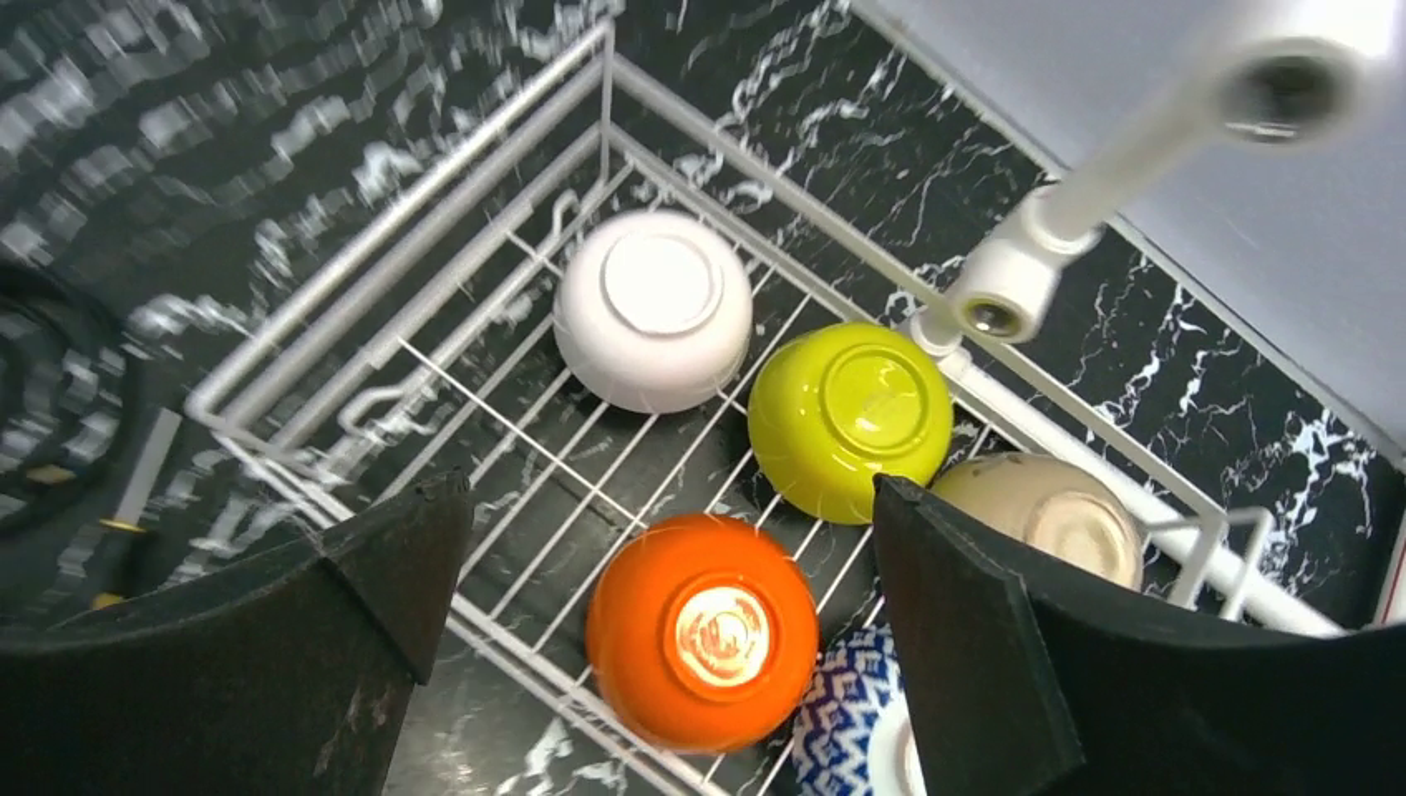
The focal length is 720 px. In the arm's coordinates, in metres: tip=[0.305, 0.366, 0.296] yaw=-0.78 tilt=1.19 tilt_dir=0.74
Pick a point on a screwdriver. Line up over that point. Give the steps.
Screwdriver: at (125, 539)
Spot straight below the gripper: (629, 572)
Offset right in the picture ≈ -0.259 m
Offset up in the picture ≈ 0.021 m
Picture right, in the arm's axes = (cos(yaw), sin(yaw)) = (cos(-0.78), sin(-0.78)) = (0.711, -0.703)
Picture up, in the arm's axes = (-sin(yaw), cos(yaw)) = (0.703, 0.711)
Move = offset right × picture right + offset up × picture up = -0.259 × (0.711, -0.703) + 0.021 × (0.703, 0.711) = (-0.169, 0.197) m
Goal = tip + move = (0.305, 0.366) + (-0.169, 0.197) = (0.136, 0.563) m
Length of the move = √((-0.169)² + 0.197²) = 0.260 m
Lined up already (within 0.02 m)? 0.260 ≥ 0.02, so no
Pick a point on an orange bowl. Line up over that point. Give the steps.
Orange bowl: at (700, 614)
Spot straight below the gripper: (629, 572)
Offset right in the picture ≈ 0.030 m
Offset up in the picture ≈ -0.019 m
Picture right, in the arm's axes = (cos(yaw), sin(yaw)) = (cos(-0.78), sin(-0.78)) = (0.711, -0.703)
Picture up, in the arm's axes = (-sin(yaw), cos(yaw)) = (0.703, 0.711)
Move = offset right × picture right + offset up × picture up = 0.030 × (0.711, -0.703) + (-0.019) × (0.703, 0.711) = (0.008, -0.035) m
Goal = tip + move = (0.305, 0.366) + (0.008, -0.035) = (0.313, 0.331) m
Length of the move = √(0.008² + (-0.035)²) = 0.036 m
Lined up already (within 0.02 m)? 0.036 ≥ 0.02, so no
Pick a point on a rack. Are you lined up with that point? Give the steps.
Rack: at (397, 380)
Spot straight below the gripper: (629, 572)
Offset right in the picture ≈ -0.135 m
Offset up in the picture ≈ 0.115 m
Picture right, in the arm's axes = (cos(yaw), sin(yaw)) = (cos(-0.78), sin(-0.78)) = (0.711, -0.703)
Picture up, in the arm's axes = (-sin(yaw), cos(yaw)) = (0.703, 0.711)
Move = offset right × picture right + offset up × picture up = -0.135 × (0.711, -0.703) + 0.115 × (0.703, 0.711) = (-0.015, 0.177) m
Goal = tip + move = (0.305, 0.366) + (-0.015, 0.177) = (0.290, 0.543) m
Length of the move = √((-0.015)² + 0.177²) = 0.178 m
Lined up (within 0.02 m)? 0.178 ≥ 0.02, so no
